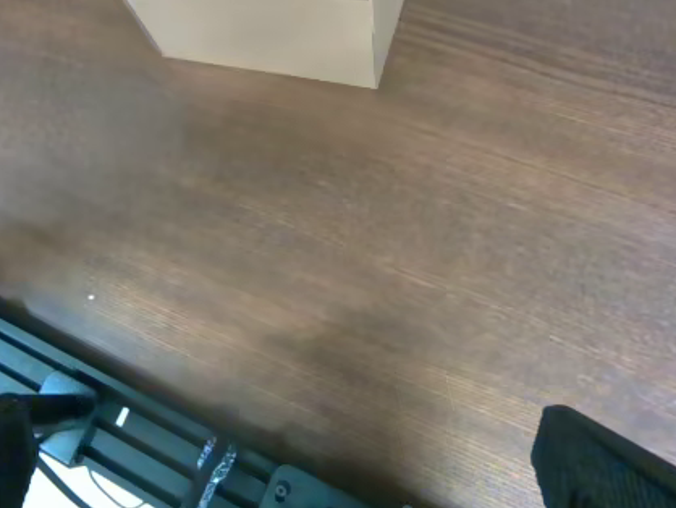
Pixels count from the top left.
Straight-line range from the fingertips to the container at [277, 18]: 0.311 m.
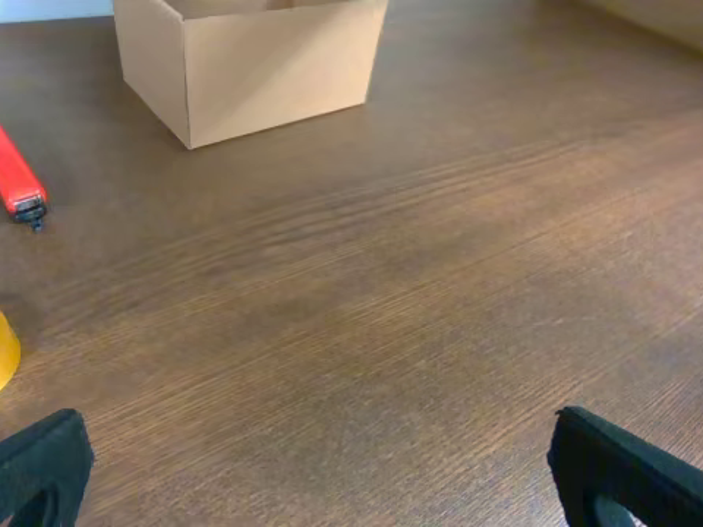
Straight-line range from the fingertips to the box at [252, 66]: 0.332 m.
